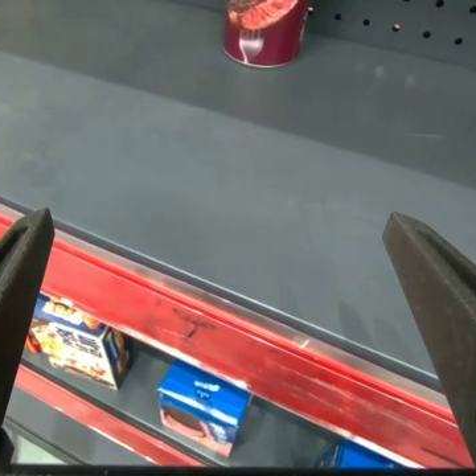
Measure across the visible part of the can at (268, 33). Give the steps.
Actual span ≈ 6.6 cm
Endpoints: (224, 33), (303, 33)
Span in the image = 303 − 224 = 79 px
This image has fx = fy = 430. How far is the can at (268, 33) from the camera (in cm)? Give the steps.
Distance = focal length × actual span ÷ span in the image = 430 × 6.6 ÷ 79 = 35.9 cm
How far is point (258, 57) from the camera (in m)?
0.36
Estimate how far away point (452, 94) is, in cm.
34.1
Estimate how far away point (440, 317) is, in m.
0.10
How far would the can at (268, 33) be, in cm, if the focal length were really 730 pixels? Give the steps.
Distance = focal length × actual span ÷ span in the image = 730 × 6.6 ÷ 79 = 61.0 cm
